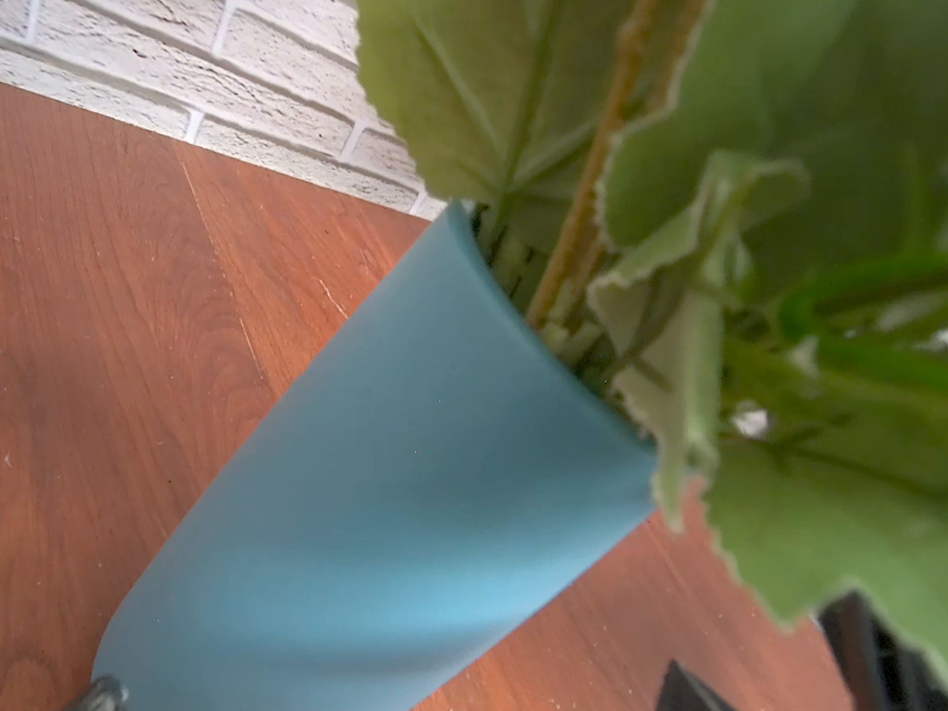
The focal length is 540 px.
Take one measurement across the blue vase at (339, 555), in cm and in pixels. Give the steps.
Real size ≈ 7.6 cm
Edges: (245, 444), (445, 680)
Size in pixels = √((445 - 245)² + (680 - 444)²) = 309 px
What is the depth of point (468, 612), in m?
0.118
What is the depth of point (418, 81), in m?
0.099
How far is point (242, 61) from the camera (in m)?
0.493
